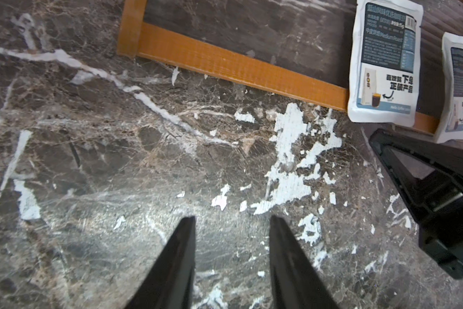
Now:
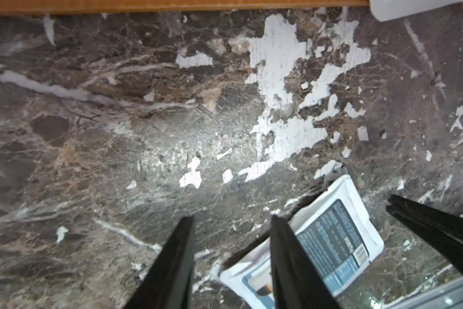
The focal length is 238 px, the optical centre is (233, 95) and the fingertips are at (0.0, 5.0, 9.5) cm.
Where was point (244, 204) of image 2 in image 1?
[249, 234]
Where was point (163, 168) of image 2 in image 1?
[205, 186]
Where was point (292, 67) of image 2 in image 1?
[297, 137]
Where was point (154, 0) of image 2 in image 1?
[247, 79]
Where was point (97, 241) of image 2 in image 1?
[140, 237]
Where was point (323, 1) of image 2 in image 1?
[323, 103]
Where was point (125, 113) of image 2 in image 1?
[195, 139]
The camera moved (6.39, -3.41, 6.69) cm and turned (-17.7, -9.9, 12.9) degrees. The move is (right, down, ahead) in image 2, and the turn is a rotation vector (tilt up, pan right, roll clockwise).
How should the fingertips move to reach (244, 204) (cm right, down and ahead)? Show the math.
Match in image 1: (249, 234)
Lens distortion: small
Corrected for the turn = (249, 234) rotated by (17.7, 9.9, -12.9) degrees = (308, 141)
Parallax in x = 308 - 244 = 64 px
Pixels from centre = 308 - 233 = 75 px
Depth = (focal length * move right - pixels from centre * move ahead) / parallax = (238 * 6.39 - 75 * 6.69) / 64 = (1520.82 - 501.75) / 64 = 1019.07 / 64 = 15.9 cm
Right of the camera ≈ 0.8 cm
Down from the camera ≈ 6.8 cm
From the fingertips = (right, down, depth) - fingertips = (0.8, 6.8, 15.9) - (0.0, 5.0, 9.5) = (0.8, 1.8, 6.4) cm
Would closing now pinch that exact spot? no
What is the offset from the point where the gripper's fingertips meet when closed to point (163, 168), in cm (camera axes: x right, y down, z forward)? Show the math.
Match in image 1: (205, 186)
Lens distortion: small
Corrected for the turn = (205, 186) rotated by (17.7, 9.9, -12.9) degrees = (258, 108)
Parallax in x = 258 - 163 = 95 px
Pixels from centre = 258 - 233 = 25 px
Depth = (focal length * move right - pixels from centre * move ahead) / parallax = (238 * 6.39 - 25 * 6.69) / 95 = (1520.82 - 167.25) / 95 = 1353.57 / 95 = 14.2 cm
Right of the camera ≈ -4.1 cm
Down from the camera ≈ 4.0 cm
From the fingertips = (right, down, depth) - fingertips = (-4.1, 4.0, 14.2) - (0.0, 5.0, 9.5) = (-4.1, -1.0, 4.7) cm
Would closing now pinch that exact spot? no
